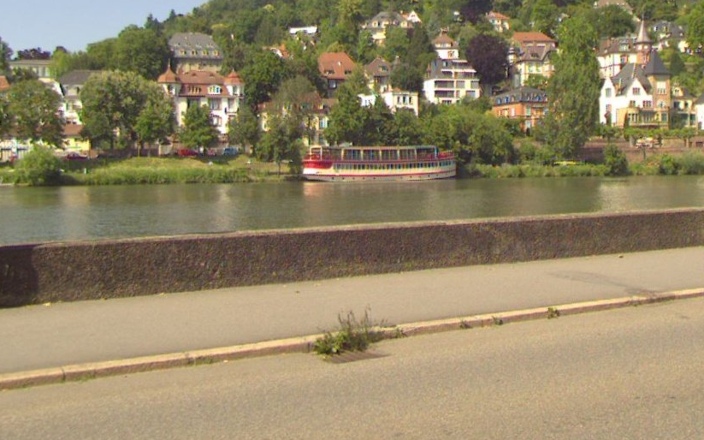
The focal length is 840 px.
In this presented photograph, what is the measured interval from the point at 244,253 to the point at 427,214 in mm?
2669

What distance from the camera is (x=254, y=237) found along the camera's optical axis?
10034 mm

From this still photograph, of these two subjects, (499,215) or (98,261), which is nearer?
(98,261)

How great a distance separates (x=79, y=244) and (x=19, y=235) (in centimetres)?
62

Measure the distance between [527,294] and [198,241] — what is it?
3707 millimetres

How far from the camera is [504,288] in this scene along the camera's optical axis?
29.3ft

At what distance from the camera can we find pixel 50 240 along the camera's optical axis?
28.9 feet

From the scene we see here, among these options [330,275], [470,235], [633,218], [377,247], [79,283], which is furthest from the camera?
[633,218]

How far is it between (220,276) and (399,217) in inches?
99.7

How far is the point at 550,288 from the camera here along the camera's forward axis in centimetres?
899

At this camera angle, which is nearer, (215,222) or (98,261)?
(98,261)

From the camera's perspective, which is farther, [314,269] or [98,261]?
[314,269]

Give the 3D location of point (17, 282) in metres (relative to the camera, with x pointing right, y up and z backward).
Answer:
(-3.43, -0.61, -8.76)

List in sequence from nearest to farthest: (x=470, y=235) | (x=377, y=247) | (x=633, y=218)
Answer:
(x=377, y=247) → (x=470, y=235) → (x=633, y=218)

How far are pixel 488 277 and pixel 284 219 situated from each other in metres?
2.64

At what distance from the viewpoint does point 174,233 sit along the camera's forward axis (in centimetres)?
957

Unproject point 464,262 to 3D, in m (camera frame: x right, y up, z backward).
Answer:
(1.47, -0.53, -11.06)

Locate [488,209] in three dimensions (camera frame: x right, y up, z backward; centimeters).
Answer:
(192, 15, -1181)

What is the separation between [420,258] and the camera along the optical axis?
1120cm

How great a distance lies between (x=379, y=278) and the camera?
380 inches

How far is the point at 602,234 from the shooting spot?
12974 mm

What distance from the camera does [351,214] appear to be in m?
11.1

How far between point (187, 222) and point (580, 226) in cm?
609
